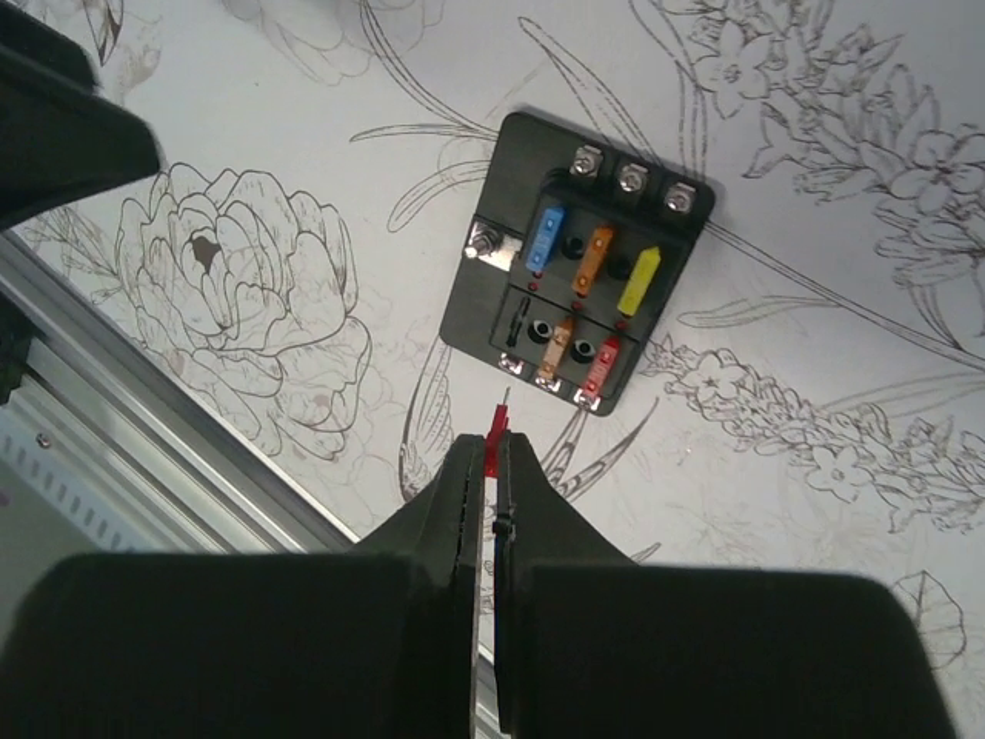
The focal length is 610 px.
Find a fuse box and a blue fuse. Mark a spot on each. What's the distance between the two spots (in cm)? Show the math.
Fuse box: at (582, 234), depth ≈ 18.1 cm
Blue fuse: at (551, 219), depth ≈ 17.2 cm
Offset across the image ≈ 1.0 cm
Depth offset = 18.1 - 17.2 = 0.9 cm
Total distance = sqrt(offset across the image^2 + depth offset^2) = sqrt(1.0^2 + 0.9^2) = 1.3 cm
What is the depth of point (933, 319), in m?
0.174
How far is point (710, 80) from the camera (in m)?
0.171
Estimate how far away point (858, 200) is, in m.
0.170
